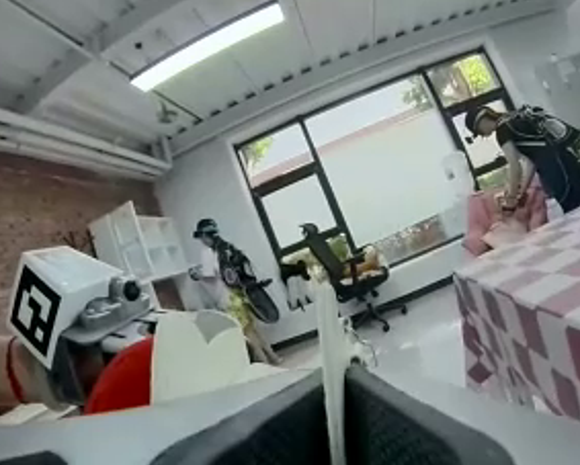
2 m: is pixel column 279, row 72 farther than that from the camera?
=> Yep.
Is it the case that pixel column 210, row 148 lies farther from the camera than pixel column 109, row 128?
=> Yep.
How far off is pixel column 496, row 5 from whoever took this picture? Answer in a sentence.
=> Along the camera's viewing axis, pixel column 496, row 5 is 2.78 m out.
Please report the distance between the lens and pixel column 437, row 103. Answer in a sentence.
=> The depth of pixel column 437, row 103 is 3.42 m.
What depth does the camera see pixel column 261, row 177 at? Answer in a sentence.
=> From the viewpoint of this photo, pixel column 261, row 177 is 4.02 m away.
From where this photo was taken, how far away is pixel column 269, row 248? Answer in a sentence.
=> The camera's distance to pixel column 269, row 248 comes out to 3.84 m.
